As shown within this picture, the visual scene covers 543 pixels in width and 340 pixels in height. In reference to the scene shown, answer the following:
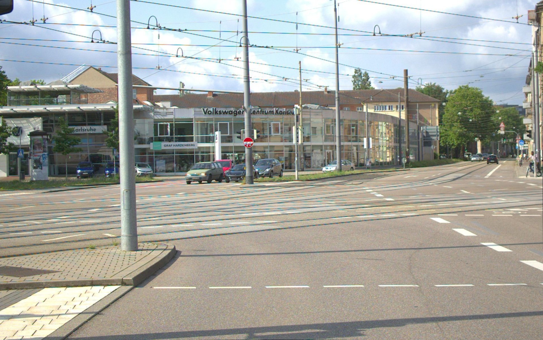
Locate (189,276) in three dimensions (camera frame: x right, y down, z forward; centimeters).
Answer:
(-107, 146, 1293)

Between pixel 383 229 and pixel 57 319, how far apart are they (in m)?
12.5

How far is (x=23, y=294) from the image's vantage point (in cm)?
1131

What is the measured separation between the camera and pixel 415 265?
14649mm

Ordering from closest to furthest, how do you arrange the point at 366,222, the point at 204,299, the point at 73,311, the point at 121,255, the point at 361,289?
1. the point at 73,311
2. the point at 204,299
3. the point at 361,289
4. the point at 121,255
5. the point at 366,222

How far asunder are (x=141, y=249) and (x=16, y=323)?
6.18 metres

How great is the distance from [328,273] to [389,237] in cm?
579

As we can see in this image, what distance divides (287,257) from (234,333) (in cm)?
678

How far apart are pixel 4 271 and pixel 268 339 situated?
5638 millimetres

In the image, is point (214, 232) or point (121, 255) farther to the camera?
point (214, 232)

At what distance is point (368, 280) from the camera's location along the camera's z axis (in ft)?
42.1

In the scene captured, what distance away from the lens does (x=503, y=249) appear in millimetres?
17066

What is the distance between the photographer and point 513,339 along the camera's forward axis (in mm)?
8466

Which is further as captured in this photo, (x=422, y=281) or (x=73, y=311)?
(x=422, y=281)

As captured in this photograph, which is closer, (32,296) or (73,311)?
(73,311)

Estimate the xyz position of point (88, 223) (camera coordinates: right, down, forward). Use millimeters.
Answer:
(-4491, 1401, 24039)

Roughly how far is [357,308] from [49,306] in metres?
3.25

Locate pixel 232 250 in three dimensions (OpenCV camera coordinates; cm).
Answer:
(-63, 143, 1666)

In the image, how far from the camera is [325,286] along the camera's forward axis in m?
12.3

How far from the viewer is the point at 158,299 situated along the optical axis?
10.8 metres

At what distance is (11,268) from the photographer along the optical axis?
13184mm

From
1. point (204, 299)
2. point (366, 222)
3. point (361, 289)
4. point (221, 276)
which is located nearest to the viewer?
point (204, 299)

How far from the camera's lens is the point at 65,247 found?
17.4m
